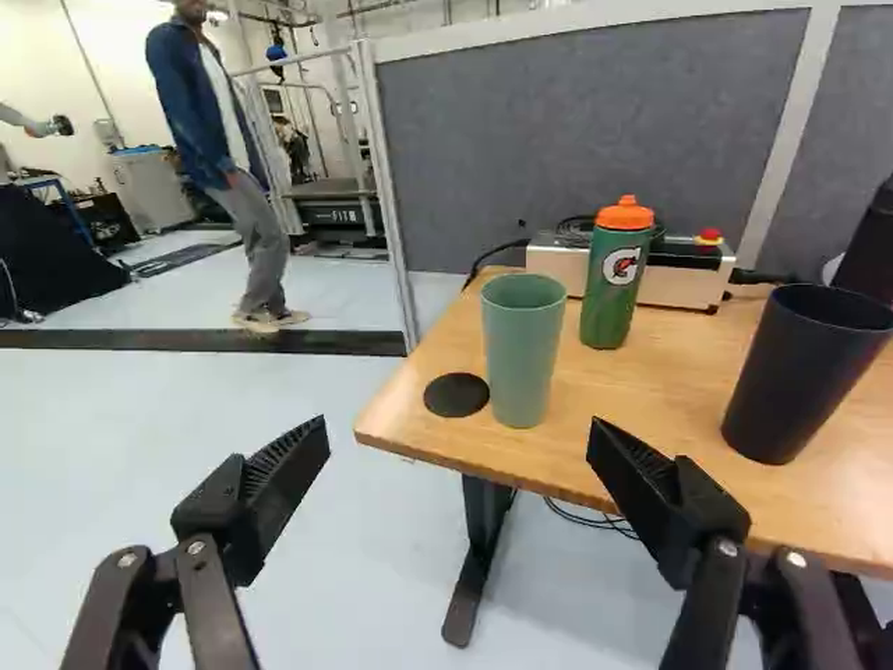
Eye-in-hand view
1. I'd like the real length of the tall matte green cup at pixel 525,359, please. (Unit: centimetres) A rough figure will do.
about 17 centimetres
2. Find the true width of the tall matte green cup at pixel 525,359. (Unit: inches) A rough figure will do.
about 3 inches
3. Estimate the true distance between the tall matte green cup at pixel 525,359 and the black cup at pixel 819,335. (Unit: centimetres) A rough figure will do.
about 23 centimetres
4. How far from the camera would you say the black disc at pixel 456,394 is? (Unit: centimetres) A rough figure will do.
about 46 centimetres
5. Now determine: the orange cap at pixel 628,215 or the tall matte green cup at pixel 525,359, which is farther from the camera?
the orange cap
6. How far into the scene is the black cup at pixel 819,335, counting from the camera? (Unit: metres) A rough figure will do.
about 0.25 metres
